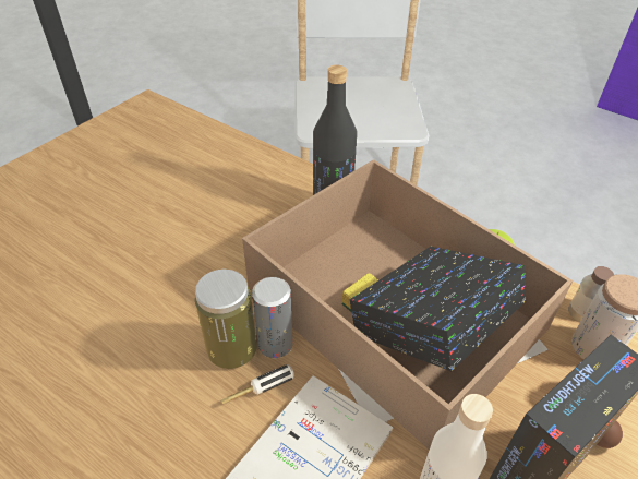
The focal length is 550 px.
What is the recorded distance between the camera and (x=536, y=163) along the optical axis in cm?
246.6

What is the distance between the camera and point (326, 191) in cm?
94.3

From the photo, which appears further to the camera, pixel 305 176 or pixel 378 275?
pixel 305 176

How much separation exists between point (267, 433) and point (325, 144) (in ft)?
1.530

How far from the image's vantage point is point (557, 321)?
0.896 metres

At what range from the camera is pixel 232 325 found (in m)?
0.755

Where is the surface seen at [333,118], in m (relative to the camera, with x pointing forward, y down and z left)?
(0.909, -0.199, -0.024)

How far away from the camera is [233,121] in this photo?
2674 mm

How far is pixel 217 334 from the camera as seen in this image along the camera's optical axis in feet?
2.508

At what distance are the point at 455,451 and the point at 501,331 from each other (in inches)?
13.83

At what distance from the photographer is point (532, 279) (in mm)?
851

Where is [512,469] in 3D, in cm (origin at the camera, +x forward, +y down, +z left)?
(60.7, 25.6, -21.5)

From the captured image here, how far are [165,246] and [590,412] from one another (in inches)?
29.19

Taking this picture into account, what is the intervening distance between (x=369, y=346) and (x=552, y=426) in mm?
254

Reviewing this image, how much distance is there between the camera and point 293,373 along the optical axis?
0.809 m

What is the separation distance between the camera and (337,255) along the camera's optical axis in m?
0.994

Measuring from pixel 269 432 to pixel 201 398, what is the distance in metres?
0.118

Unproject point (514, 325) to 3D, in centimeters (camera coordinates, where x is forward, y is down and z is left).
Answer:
(88.6, 14.0, -31.7)

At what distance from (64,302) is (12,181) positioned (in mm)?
372
